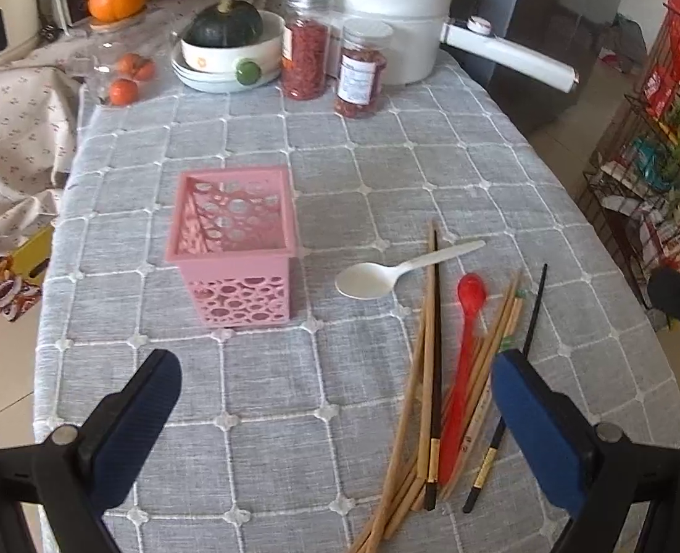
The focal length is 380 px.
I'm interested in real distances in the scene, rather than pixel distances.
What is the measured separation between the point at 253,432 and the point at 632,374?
340mm

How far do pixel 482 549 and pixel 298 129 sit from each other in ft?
1.48

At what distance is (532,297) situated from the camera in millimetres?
324

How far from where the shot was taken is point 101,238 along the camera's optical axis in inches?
12.29

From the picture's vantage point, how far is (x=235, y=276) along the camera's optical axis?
8.87 inches

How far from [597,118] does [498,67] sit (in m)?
0.98

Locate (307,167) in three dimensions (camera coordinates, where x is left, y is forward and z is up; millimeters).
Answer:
(34, 388, 115)

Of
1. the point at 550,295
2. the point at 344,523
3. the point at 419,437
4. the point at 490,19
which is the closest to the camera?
the point at 344,523

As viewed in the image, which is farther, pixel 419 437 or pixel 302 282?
pixel 302 282

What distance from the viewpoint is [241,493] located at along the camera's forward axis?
21.8cm

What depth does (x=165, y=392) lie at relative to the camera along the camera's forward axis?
9.5cm

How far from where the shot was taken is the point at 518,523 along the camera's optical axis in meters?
0.21

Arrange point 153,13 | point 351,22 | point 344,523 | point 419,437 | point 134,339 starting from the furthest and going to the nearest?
point 153,13 > point 351,22 > point 134,339 > point 419,437 > point 344,523

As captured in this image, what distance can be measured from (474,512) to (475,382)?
0.332 ft

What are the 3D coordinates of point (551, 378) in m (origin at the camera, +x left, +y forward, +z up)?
(-0.179, 0.278, -0.089)

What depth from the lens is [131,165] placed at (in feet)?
1.20

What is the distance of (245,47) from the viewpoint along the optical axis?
38.8 centimetres

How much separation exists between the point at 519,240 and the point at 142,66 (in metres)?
0.55

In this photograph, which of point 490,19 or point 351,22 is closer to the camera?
point 351,22

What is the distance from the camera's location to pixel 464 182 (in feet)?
1.31

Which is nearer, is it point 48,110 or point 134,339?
point 134,339

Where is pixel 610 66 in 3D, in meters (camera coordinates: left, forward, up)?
(-1.781, 1.713, 1.318)

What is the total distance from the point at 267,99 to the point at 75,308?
1.124 feet
